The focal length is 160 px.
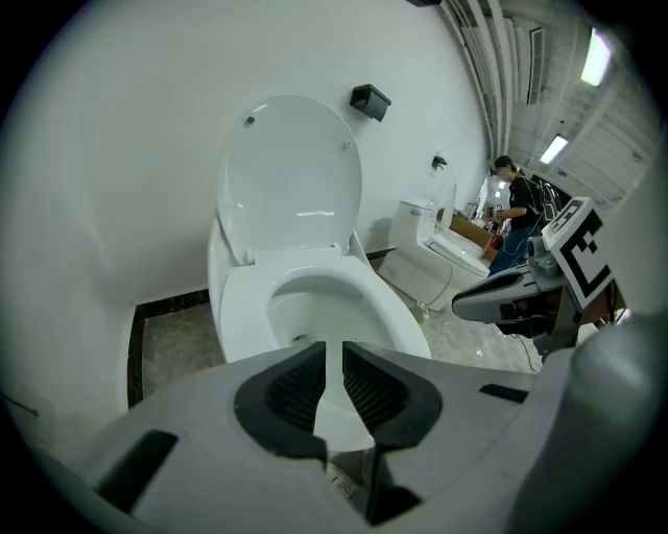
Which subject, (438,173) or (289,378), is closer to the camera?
(289,378)

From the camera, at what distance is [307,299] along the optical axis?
1.454 feet

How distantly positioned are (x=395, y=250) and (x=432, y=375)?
116.6 cm

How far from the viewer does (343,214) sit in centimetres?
43.8

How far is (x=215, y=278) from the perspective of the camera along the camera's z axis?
0.846 ft

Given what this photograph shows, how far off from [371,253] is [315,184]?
1.079 metres

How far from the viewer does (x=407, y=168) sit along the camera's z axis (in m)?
1.043

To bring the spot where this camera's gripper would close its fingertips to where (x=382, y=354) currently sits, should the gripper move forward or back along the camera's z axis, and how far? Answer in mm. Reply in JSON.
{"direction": "back", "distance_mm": 32}

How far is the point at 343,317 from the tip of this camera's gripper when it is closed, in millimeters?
361

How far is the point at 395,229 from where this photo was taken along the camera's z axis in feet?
3.413

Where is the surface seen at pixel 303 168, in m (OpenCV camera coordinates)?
(-0.071, -0.234, 0.342)

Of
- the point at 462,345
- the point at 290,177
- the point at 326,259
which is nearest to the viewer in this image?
the point at 290,177

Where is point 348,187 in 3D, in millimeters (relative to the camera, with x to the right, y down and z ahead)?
(43, -218, 412)

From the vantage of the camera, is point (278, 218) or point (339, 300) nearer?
point (278, 218)

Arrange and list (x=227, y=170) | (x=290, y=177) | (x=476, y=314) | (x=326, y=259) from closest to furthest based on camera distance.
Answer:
(x=476, y=314) → (x=227, y=170) → (x=290, y=177) → (x=326, y=259)

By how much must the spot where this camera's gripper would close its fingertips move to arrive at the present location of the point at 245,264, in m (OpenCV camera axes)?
(-0.202, -0.055, 0.216)

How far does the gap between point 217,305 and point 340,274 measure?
274mm

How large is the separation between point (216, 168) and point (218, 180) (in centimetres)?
30.5

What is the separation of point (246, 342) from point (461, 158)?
2.877 m

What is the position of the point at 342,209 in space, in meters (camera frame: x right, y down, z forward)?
(0.029, -0.160, 0.431)

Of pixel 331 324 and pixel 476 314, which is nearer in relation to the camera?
pixel 476 314

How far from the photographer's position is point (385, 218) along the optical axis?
1222 mm

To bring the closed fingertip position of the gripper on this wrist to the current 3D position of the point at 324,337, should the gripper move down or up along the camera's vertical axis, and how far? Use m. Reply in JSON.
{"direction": "down", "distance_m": 0.177}

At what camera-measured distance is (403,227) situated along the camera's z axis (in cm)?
98.6

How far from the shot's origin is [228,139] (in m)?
0.227

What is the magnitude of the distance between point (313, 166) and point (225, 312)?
14.59 inches

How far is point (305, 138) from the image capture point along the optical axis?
12.26 inches
